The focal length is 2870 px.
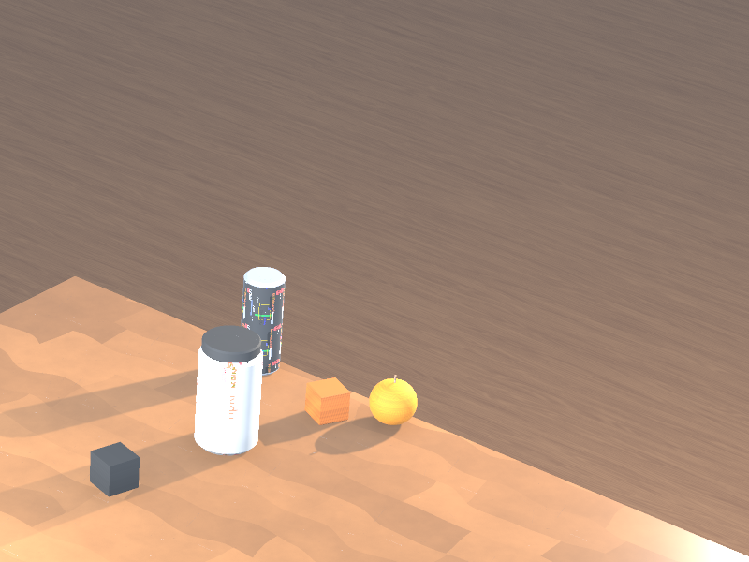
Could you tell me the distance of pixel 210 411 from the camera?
348.0cm

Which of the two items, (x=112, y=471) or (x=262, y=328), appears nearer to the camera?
(x=112, y=471)

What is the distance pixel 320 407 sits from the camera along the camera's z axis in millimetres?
3577

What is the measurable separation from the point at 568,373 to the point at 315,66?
1574 mm

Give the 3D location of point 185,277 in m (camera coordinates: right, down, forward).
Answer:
(-0.391, -0.007, 5.943)

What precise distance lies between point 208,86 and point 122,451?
11.432ft

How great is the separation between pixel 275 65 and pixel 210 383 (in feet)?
11.746

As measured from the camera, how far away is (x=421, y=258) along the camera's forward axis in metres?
6.099

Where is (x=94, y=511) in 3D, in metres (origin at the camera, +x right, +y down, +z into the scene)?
(-0.329, 0.271, 3.372)

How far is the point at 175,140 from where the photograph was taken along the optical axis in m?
6.546

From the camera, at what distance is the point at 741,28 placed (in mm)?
7424

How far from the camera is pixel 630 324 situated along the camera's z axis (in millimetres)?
5900

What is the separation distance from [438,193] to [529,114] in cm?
52.4

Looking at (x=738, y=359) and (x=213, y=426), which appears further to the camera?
(x=738, y=359)

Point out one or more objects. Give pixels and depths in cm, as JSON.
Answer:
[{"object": "can", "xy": [265, 312], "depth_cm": 364.8}]

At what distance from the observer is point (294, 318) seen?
5815 millimetres

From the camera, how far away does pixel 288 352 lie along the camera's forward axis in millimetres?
5686

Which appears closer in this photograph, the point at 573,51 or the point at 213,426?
the point at 213,426
